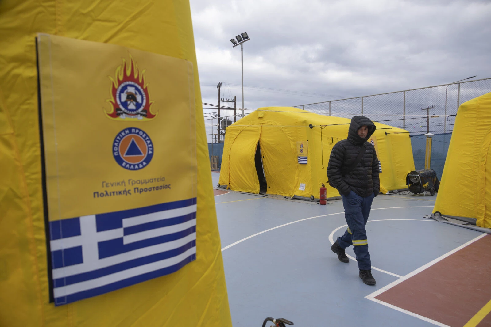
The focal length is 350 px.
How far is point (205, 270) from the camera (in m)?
1.832
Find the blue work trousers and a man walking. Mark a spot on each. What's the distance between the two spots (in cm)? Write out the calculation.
Blue work trousers: at (357, 227), depth ≈ 346.0 cm
Man walking: at (355, 189), depth ≈ 354.9 cm
Offset in the image plane ≈ 36.9 cm
Depth offset = 354.9 − 346.0 = 8.9 cm
Total distance = √(offset in the image plane² + depth offset²) = √(36.9² + 8.9²) = 38.0 cm
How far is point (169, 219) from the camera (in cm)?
166.0
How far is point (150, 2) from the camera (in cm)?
166.7
